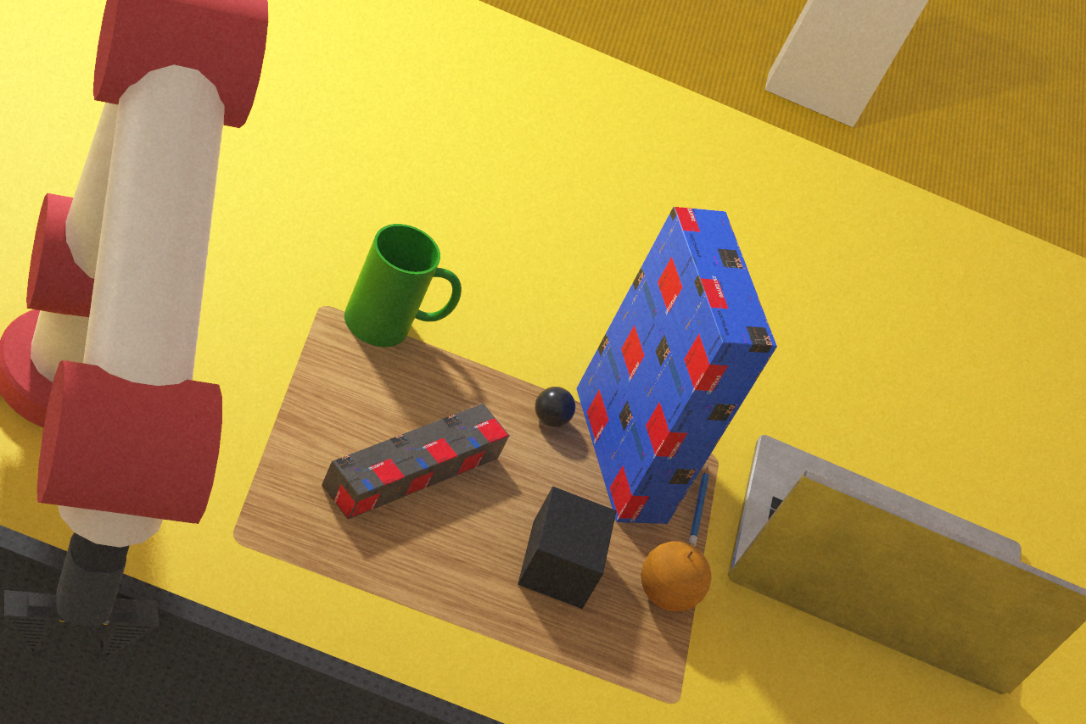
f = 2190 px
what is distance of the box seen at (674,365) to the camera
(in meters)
2.14
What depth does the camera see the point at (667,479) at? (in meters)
2.20
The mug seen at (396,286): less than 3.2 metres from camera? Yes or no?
Yes
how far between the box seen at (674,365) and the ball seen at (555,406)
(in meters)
0.18
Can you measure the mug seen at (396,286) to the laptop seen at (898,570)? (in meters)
0.58
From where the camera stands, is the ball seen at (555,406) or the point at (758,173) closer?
ball seen at (555,406)
